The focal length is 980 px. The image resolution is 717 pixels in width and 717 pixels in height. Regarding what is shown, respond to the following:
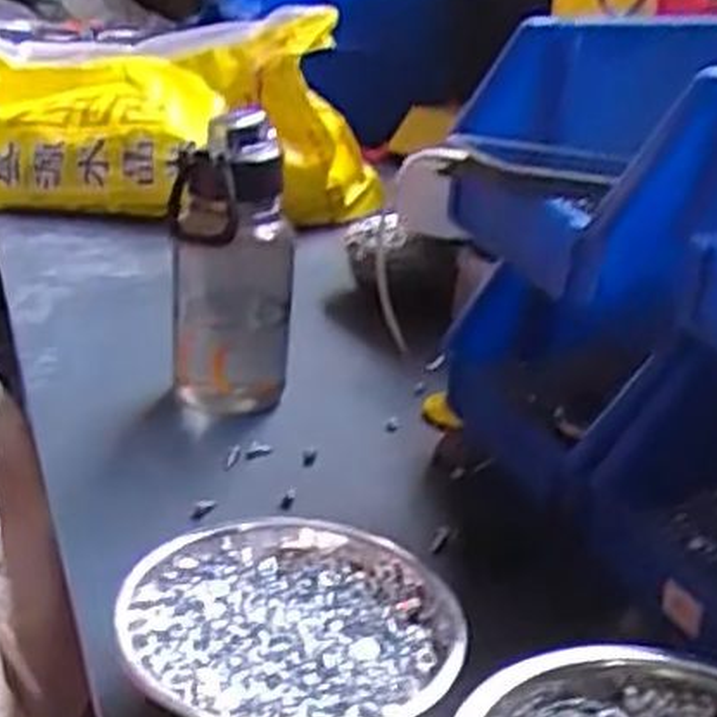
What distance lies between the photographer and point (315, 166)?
4.043 feet

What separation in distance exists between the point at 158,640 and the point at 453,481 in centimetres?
30.8

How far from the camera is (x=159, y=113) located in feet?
4.114

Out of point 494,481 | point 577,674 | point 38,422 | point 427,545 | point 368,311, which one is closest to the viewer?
point 577,674

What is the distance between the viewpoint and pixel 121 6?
234.4cm

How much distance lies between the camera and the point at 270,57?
4.233ft

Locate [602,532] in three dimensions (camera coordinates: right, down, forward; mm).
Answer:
(146, 107, 596)

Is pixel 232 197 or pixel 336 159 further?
pixel 336 159

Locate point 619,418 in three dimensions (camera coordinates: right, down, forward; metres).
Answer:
(0.148, 0.037, 0.580)

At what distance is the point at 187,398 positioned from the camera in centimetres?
80.0

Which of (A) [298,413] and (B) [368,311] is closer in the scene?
(A) [298,413]

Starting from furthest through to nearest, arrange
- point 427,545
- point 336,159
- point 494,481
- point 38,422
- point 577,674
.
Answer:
point 336,159 → point 38,422 → point 494,481 → point 427,545 → point 577,674

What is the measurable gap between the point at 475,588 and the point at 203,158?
0.356 m

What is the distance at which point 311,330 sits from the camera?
1015 millimetres

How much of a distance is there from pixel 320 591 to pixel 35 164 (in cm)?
83.2

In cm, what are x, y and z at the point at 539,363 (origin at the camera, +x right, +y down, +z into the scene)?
(13.6, 0.8, 77.1)

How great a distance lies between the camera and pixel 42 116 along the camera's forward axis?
4.138 feet

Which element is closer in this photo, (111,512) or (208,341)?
(111,512)

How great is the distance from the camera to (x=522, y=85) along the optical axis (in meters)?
0.709

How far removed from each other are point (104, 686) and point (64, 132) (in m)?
0.889

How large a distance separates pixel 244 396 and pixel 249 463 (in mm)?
94

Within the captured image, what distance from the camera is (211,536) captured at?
0.527 metres

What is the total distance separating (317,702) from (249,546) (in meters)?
0.122
